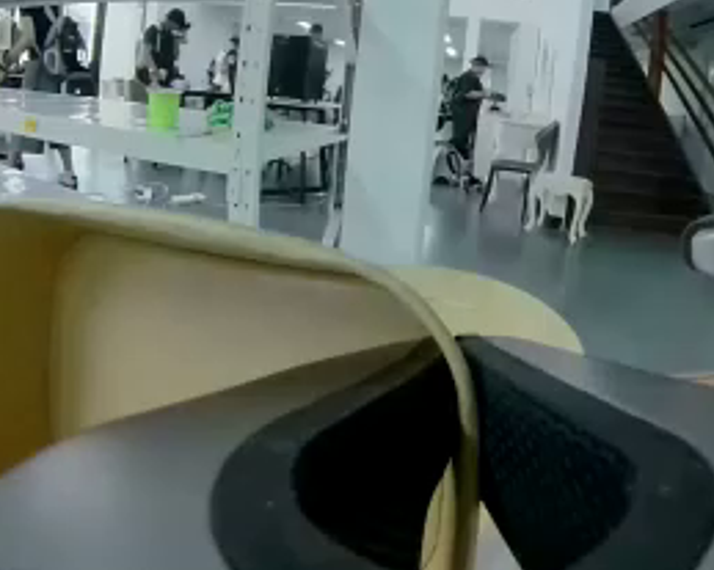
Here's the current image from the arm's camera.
depth at pixel 629,141 (m): 3.3
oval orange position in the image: no oval orange in view
tan container (x, y): 144,329
dist pixel 199,39 to pixel 175,282 (m): 5.9
